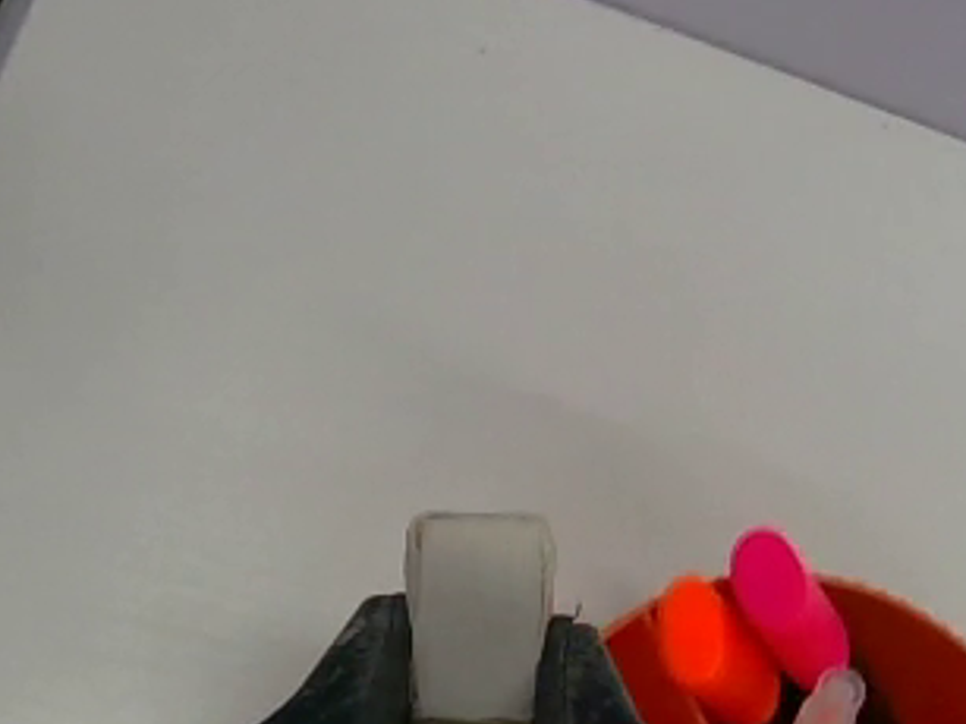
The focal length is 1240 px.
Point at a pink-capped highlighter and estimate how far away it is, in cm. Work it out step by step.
Location: (775, 590)
Opposite edges: (753, 628), (815, 586)
Size in the image = √((815 − 753)² + (628 − 586)²) = 75 px
Actual size ≈ 1.6 cm
Depth = focal length × actual size / size in the image = 1240 × 1.6 / 75 = 26.5 cm
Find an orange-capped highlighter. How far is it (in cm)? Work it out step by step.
Location: (712, 653)
Opposite edges: (661, 601), (772, 713)
Size in the image = √((772 − 661)² + (713 − 601)²) = 158 px
Actual size ≈ 3.5 cm
Depth = focal length × actual size / size in the image = 1240 × 3.5 / 158 = 27.5 cm
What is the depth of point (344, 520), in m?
0.363
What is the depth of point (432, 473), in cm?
37.2
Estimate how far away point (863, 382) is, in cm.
41.3
